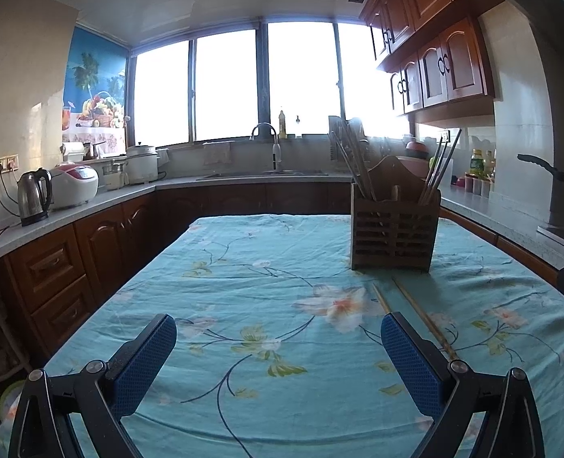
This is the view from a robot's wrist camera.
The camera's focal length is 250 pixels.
Q1. What is the distance between the camera and point (173, 266)? Use feet. Just the number.
A1. 1.4

Q2. So how far is point (203, 52) from point (96, 169)? Use feet. Just the number.
A2. 4.7

Q3. Depth reading at point (96, 169)? Use feet. Just the number.
A3. 4.7

Q4. How far off is point (286, 45) from whoever took this picture? Use feet. Just the number.
A4. 5.9

Q5. Tell which is farther away: point (322, 107) or point (254, 362).
A5. point (322, 107)

